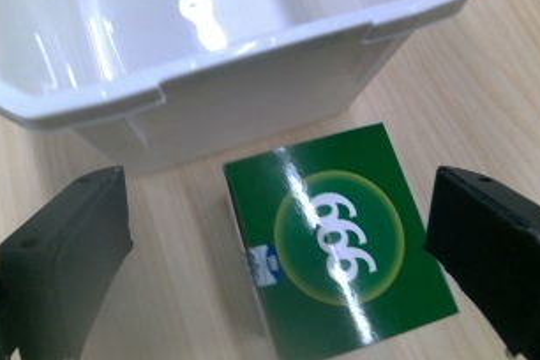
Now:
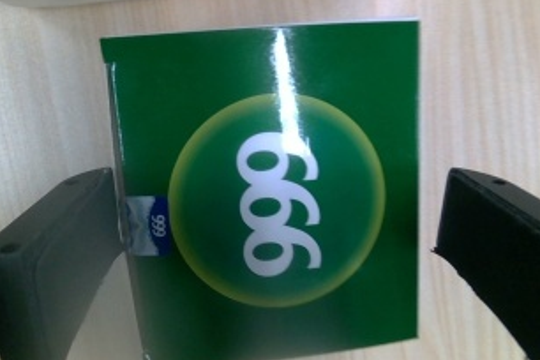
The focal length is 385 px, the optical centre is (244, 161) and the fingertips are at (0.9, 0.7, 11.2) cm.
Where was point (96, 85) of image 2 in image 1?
[185, 218]
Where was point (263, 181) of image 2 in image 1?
[326, 222]
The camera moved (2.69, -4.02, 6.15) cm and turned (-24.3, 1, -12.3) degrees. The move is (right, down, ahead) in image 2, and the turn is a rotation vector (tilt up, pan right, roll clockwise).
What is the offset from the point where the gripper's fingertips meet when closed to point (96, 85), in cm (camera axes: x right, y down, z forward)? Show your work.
In image 1: (185, 218)
Lens distortion: small
With the camera's turn undone = (185, 218) rotated by (24.3, -1, 12.3) degrees = (183, 37)
Shift in x = 183 - 96 = 87 px
Pixels from centre = 183 - 244 = -61 px
Depth = (focal length · move right - pixels from centre · move ahead) / shift = (385 · 2.69 - (-61) · 6.15) / 87 = (1035.65 - (-375.15)) / 87 = 1410.8 / 87 = 16.2 cm
Right of the camera = (x - centre x) · depth / focal length = (96 - 244) · 16.2 / 385 = -6.2 cm
Down from the camera = (y - centre y) · depth / focal length = (85 - 161) · 16.2 / 385 = -3.2 cm
From the fingertips = (right, down, depth) - fingertips = (-6.2, -3.2, 16.2) - (0.9, 0.7, 11.2) = (-7.1, -3.9, 5.0) cm
Is that point where the fingertips would close? no
